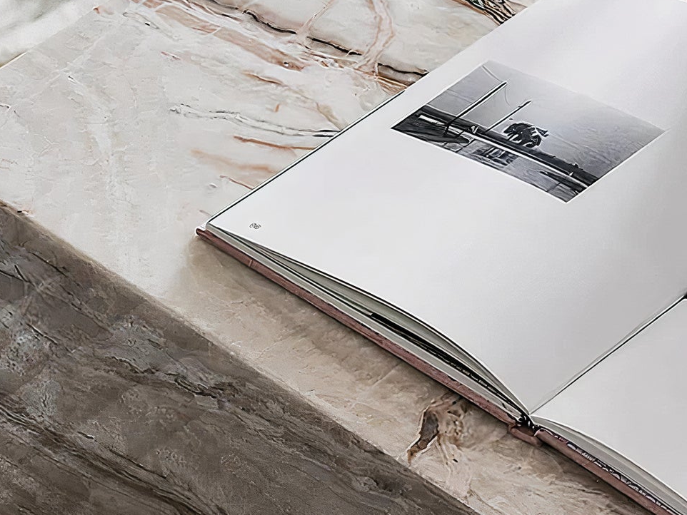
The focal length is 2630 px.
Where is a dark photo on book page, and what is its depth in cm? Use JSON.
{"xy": [528, 128], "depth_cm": 136.6}
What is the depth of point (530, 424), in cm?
126.8
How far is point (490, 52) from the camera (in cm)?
141.3
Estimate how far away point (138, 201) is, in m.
1.362
